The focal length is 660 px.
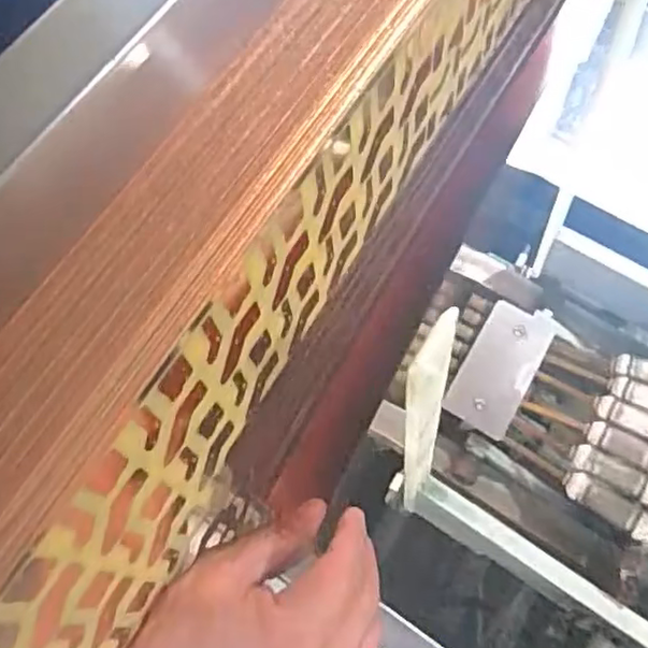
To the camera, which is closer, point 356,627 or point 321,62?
point 321,62

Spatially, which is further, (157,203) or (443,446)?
(443,446)

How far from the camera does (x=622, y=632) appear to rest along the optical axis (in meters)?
0.541

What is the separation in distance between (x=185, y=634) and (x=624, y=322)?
1.708ft

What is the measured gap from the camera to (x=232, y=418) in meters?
0.312

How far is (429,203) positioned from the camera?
0.385 meters

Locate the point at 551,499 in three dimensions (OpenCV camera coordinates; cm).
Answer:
(18.8, 14.1, 62.2)

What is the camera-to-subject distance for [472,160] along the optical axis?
15.55 inches

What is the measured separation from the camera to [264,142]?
0.816ft

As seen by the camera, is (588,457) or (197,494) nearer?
(197,494)

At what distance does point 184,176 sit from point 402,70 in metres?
0.116

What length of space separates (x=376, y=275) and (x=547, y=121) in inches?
17.73

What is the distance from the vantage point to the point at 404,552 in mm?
693

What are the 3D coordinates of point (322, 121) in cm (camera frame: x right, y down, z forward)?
(-0.1, -8.0, 25.2)

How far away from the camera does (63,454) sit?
210 mm

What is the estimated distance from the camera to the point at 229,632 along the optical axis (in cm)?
31.8

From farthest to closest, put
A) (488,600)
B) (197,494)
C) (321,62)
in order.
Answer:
(488,600)
(197,494)
(321,62)

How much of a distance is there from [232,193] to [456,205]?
18.2 cm

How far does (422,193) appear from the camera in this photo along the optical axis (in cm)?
38.7

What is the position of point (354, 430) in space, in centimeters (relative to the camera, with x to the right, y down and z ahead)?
(1.3, 5.2, 36.7)

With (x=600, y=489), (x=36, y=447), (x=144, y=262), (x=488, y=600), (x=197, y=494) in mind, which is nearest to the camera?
(x=36, y=447)

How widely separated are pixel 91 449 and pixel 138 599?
135 millimetres

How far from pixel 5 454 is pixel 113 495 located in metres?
0.044
